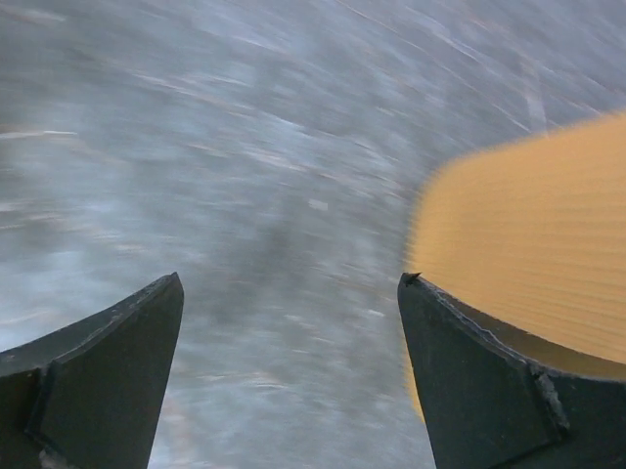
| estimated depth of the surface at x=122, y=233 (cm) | 21.5 |
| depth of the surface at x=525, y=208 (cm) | 19.3 |
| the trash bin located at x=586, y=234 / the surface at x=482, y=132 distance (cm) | 15.6 |
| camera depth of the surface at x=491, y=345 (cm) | 8.5 |
